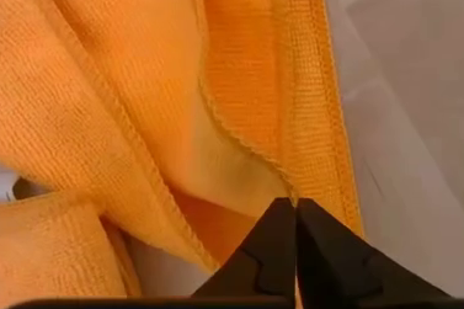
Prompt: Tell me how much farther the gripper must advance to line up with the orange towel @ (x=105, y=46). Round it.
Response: 2 inches

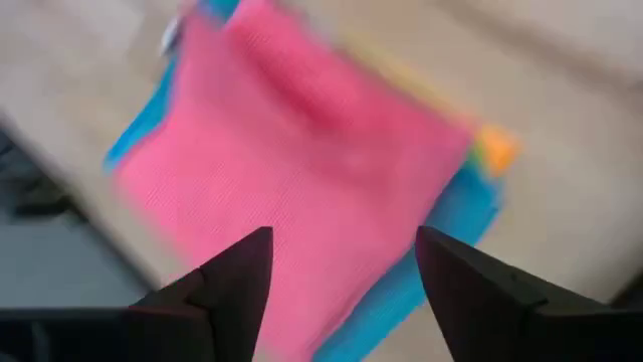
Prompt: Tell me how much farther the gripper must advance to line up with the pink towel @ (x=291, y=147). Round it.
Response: 3 inches

